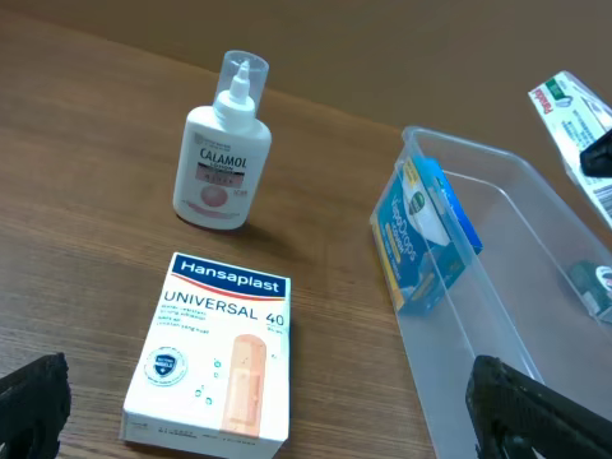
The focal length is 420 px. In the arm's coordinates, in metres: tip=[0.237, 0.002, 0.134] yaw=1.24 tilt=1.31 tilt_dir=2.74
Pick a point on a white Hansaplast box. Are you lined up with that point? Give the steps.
White Hansaplast box: at (207, 406)
Spot straight below the gripper: below the image
Gap right in the image ≈ 0.001 m
Gap up in the image ≈ 0.046 m
Image right, in the arm's axes = (cos(yaw), sin(yaw)) = (cos(1.24), sin(1.24)) = (0.325, 0.946)
Image up, in the arm's axes = (-sin(yaw), cos(yaw)) = (-0.946, 0.325)
Move = gap right × image right + gap up × image up = 0.001 × (0.325, 0.946) + 0.046 × (-0.946, 0.325) = (-0.043, 0.016) m
Target = tip + move = (0.237, 0.002) + (-0.043, 0.016) = (0.194, 0.018) m
Length of the move = √((-0.043)² + 0.016²) = 0.046 m
Lined up (within 0.02 m)? 0.046 ≥ 0.02, so no
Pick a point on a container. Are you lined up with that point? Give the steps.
Container: at (481, 323)
Spot straight below the gripper: below the image
Gap right in the image ≈ 0.148 m
Gap up in the image ≈ 0.096 m
Image right, in the arm's axes = (cos(yaw), sin(yaw)) = (cos(1.24), sin(1.24)) = (0.325, 0.946)
Image up, in the arm's axes = (-sin(yaw), cos(yaw)) = (-0.946, 0.325)
Move = gap right × image right + gap up × image up = 0.148 × (0.325, 0.946) + 0.096 × (-0.946, 0.325) = (-0.043, 0.171) m
Target = tip + move = (0.237, 0.002) + (-0.043, 0.171) = (0.194, 0.173) m
Length of the move = √((-0.043)² + 0.171²) = 0.176 m
Lined up (within 0.02 m)? 0.176 ≥ 0.02, so no
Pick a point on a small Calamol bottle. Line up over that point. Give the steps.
Small Calamol bottle: at (226, 138)
Spot straight below the gripper: below the image
Gap right in the image ≈ -0.016 m
Gap up in the image ≈ 0.208 m
Image right, in the arm's axes = (cos(yaw), sin(yaw)) = (cos(1.24), sin(1.24)) = (0.325, 0.946)
Image up, in the arm's axes = (-sin(yaw), cos(yaw)) = (-0.946, 0.325)
Move = gap right × image right + gap up × image up = -0.016 × (0.325, 0.946) + 0.208 × (-0.946, 0.325) = (-0.202, 0.052) m
Target = tip + move = (0.237, 0.002) + (-0.202, 0.052) = (0.035, 0.054) m
Length of the move = √((-0.202)² + 0.052²) = 0.209 m
Lined up to begin with (within 0.02 m)? 0.209 ≥ 0.02, so no
